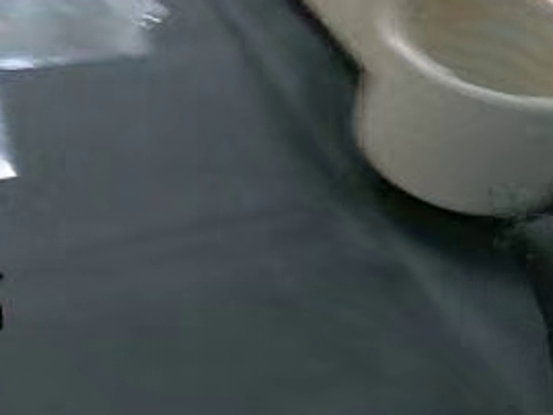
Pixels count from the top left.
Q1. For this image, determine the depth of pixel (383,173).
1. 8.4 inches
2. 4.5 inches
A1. 1

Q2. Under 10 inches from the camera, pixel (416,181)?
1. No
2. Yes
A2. 2

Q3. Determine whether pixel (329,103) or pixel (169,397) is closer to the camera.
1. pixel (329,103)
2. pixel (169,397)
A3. 2

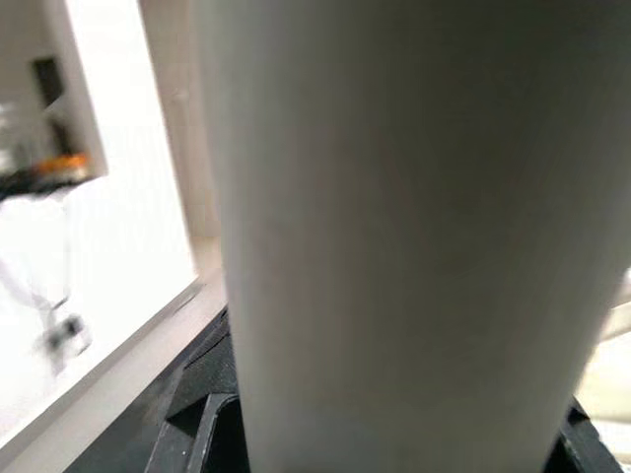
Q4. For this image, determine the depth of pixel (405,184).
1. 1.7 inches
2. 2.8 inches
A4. 1

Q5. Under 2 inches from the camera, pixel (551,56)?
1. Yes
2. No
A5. 1

